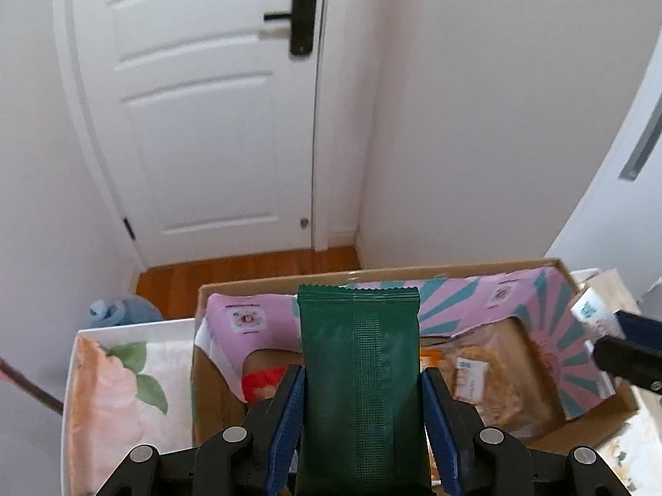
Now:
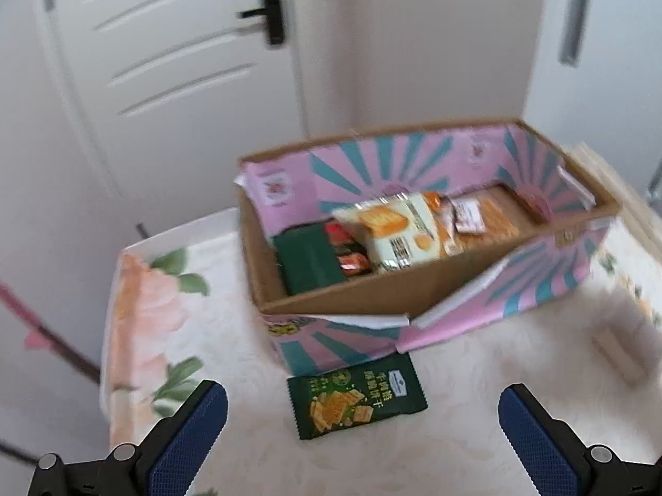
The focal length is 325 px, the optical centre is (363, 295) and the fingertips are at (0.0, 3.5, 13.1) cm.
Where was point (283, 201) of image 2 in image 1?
[255, 330]
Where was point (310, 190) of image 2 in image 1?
[290, 327]
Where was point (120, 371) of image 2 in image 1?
[78, 482]
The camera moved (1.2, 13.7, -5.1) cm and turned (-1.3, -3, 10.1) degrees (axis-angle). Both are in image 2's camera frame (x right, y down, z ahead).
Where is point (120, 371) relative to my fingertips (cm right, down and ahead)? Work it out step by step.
Match in image 1: (78, 482)
Lens distortion: too large to triangulate
Depth by eye ≈ 24.3 cm
Right of the camera ≈ -23.6 cm
Down from the camera ≈ 7.5 cm
Offset = (right, down, depth) − fingertips = (-23.6, 7.5, 24.3) − (0.0, 3.5, 13.1) = (-23.6, 4.0, 11.2) cm
Between the fingers? no
